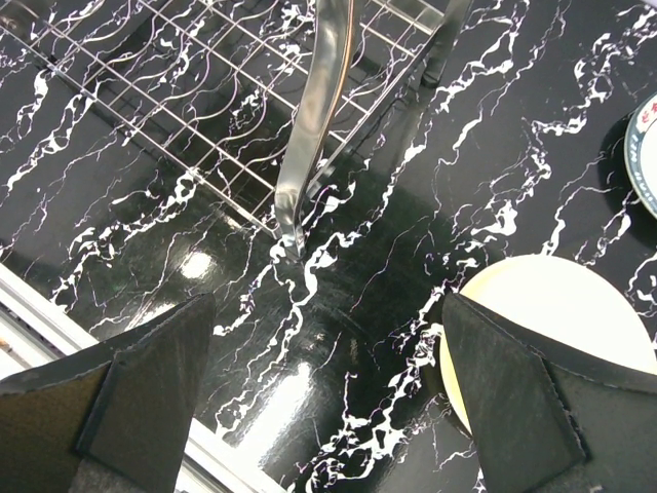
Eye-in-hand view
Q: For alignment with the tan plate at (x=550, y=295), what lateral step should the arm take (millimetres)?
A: Right: 222 mm
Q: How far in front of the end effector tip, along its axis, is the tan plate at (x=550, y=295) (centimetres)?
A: 14.3 cm
